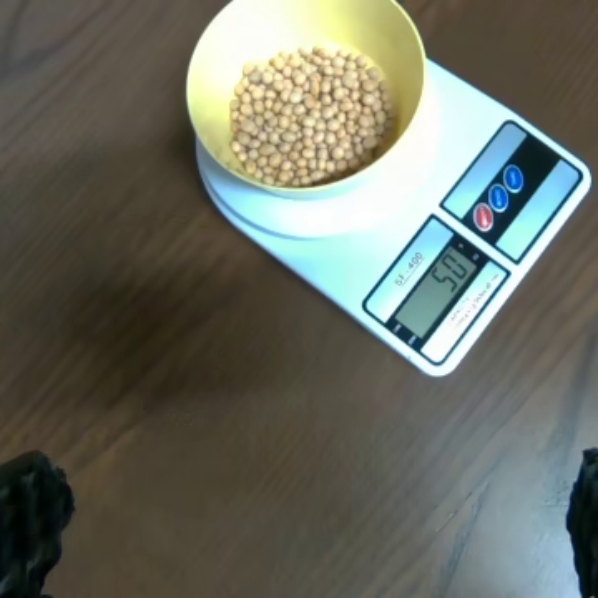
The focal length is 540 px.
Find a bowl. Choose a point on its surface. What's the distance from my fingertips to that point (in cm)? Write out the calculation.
Where the fingertips would meet: pixel (316, 490), depth: about 9.5 cm
Bowl: pixel (306, 97), depth: about 29.6 cm
Forward = object depth - fingertip depth = 29.6 - 9.5 = 20.1 cm
Right of the fingertips: about -0.8 cm
Down from the fingertips: about -14.5 cm
Distance = sqrt(forward^2 + right^2 + down^2) = sqrt(20.1^2 + (-0.8)^2 + (-14.5)^2) = 24.8 cm
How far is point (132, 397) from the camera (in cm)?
32.4
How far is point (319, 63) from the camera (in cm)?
30.5
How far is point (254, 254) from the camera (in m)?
0.33
